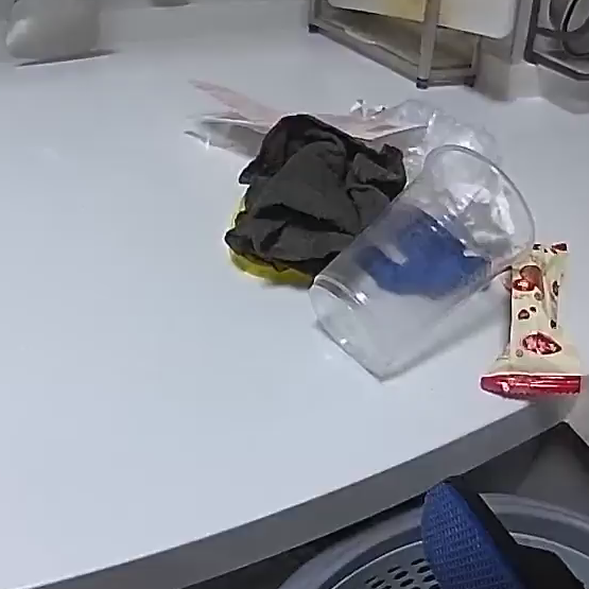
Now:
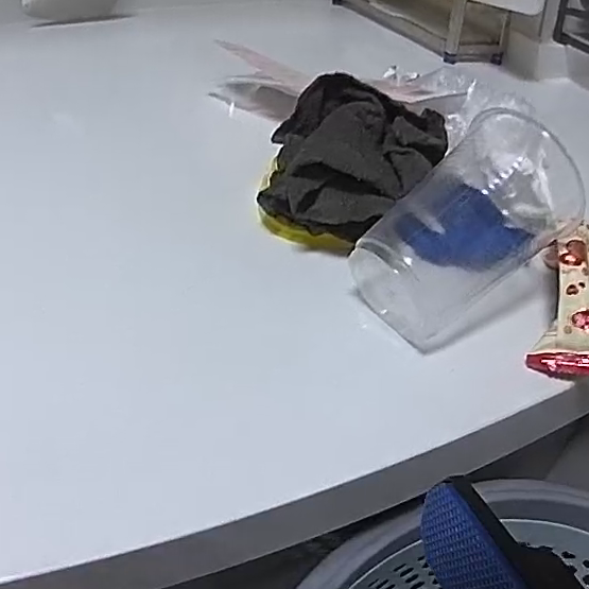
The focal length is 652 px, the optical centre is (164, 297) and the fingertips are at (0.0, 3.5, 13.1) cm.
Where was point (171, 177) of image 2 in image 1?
[147, 217]
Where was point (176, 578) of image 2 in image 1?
out of view
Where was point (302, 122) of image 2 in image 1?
[268, 163]
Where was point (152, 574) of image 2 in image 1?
[137, 586]
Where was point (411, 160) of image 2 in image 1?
[370, 196]
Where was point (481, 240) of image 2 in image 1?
[438, 269]
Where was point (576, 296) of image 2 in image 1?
[528, 320]
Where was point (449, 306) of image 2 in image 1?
[405, 335]
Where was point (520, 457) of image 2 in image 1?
[488, 471]
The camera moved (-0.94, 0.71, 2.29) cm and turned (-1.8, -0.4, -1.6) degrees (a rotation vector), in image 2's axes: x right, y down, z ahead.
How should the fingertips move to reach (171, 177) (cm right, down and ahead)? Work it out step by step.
In image 1: (147, 217)
Lens distortion: small
Corrected for the turn = (147, 217) rotated by (1.8, 0.4, 1.6) degrees = (154, 196)
Disparity in y = 196 − 177 = 19 px
Pixels from centre = 196 − 297 = -101 px
Depth = (focal length × move down − pixels from centre × move ahead) / disparity = (652 × 0.71 − (-101) × 2.29) / 19 = (462.92 − (-231.29)) / 19 = 694.21 / 19 = 36.5 cm
Right of the camera = (x − centre x) × depth / focal length = (171 − 164) × 36.5 / 652 = 0.4 cm
Down from the camera = (y − centre y) × depth / focal length = (177 − 297) × 36.5 / 652 = -6.7 cm
From the fingertips = (right, down, depth) − fingertips = (0.4, -6.7, 36.5) − (0.0, 3.5, 13.1) = (0.4, -10.2, 23.4) cm
Is that point where the fingertips would close? no
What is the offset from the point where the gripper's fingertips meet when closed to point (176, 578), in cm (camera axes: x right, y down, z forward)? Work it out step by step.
In image 1: out of view, so can't triangulate
Depth by eye ≈ 21.1 cm
Right of the camera ≈ 0.4 cm
Down from the camera ≈ 9.8 cm
From the fingertips = (right, down, depth) − fingertips = (0.4, 9.8, 21.1) − (0.0, 3.5, 13.1) = (0.4, 6.3, 8.0) cm
Is that point where the fingertips would close? no
